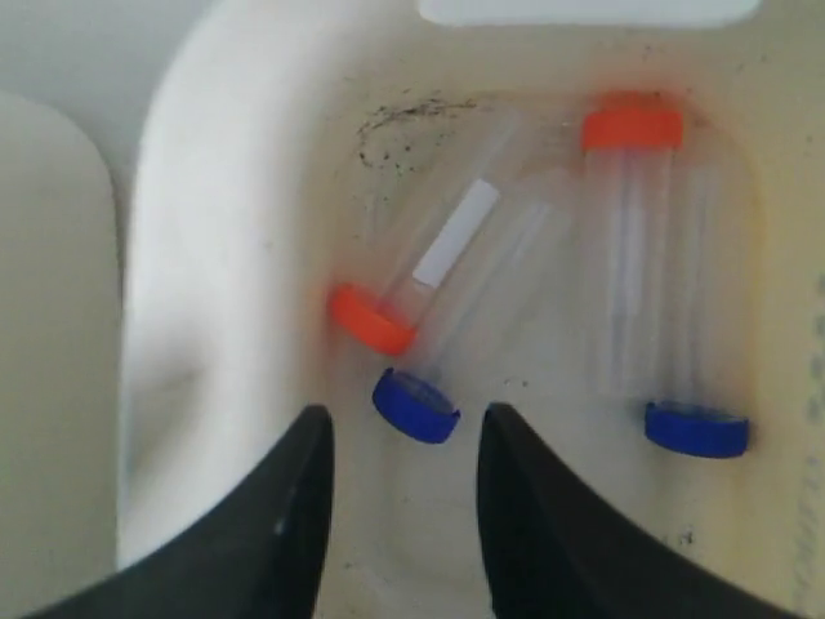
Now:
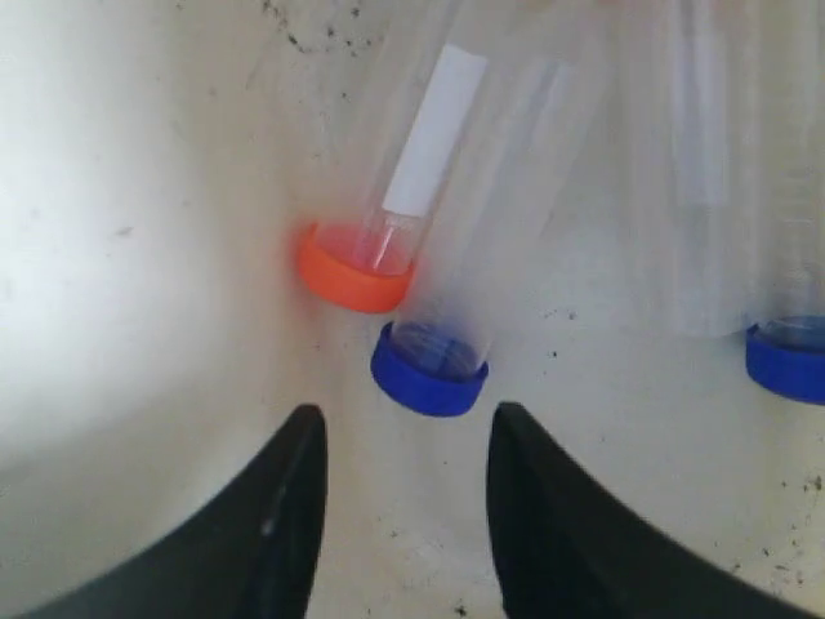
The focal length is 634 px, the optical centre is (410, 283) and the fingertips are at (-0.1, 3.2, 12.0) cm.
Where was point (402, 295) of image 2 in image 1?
[408, 344]
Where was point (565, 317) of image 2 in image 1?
[519, 384]
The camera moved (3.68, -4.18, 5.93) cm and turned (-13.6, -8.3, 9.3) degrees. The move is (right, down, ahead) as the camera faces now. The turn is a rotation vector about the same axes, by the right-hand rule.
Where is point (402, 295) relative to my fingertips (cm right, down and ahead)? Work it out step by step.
In image 1: (408, 344)
Lens distortion: small
With the camera's turn undone = (408, 344) rotated by (13.6, 8.3, -9.3) degrees = (498, 185)
Parallax in y = 185 - 295 = -110 px
Pixels from centre = 185 - 283 = -98 px
Depth = (focal length × move down - pixels from centre × move ahead) / parallax = (634 × (-4.18) - (-98) × 5.93) / (-110) = (-2650.12 - (-581.14)) / (-110) = -2068.98 / (-110) = 18.8 cm
Right of the camera = (x - centre x) × depth / focal length = (402 - 410) × 18.8 / 634 = -0.2 cm
Down from the camera = (y - centre y) × depth / focal length = (295 - 283) × 18.8 / 634 = 0.4 cm
From the fingertips = (right, down, depth) - fingertips = (-0.2, 0.4, 18.8) - (-0.1, 3.2, 12.0) = (-0.1, -2.8, 6.8) cm
Is that point where the fingertips would close? no
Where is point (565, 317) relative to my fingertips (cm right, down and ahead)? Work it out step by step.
In image 1: (519, 384)
Lens distortion: small
With the camera's turn undone = (519, 384) rotated by (13.6, 8.3, -9.3) degrees = (619, 207)
Parallax in y = 207 - 317 = -110 px
Pixels from centre = 207 - 283 = -76 px
Depth = (focal length × move down - pixels from centre × move ahead) / parallax = (634 × (-4.18) - (-76) × 5.93) / (-110) = (-2650.12 - (-450.68)) / (-110) = -2199.44 / (-110) = 20.0 cm
Right of the camera = (x - centre x) × depth / focal length = (565 - 410) × 20.0 / 634 = 4.9 cm
Down from the camera = (y - centre y) × depth / focal length = (317 - 283) × 20.0 / 634 = 1.1 cm
From the fingertips = (right, down, depth) - fingertips = (4.9, 1.1, 20.0) - (-0.1, 3.2, 12.0) = (5.0, -2.1, 8.0) cm
Is that point where the fingertips would close? no
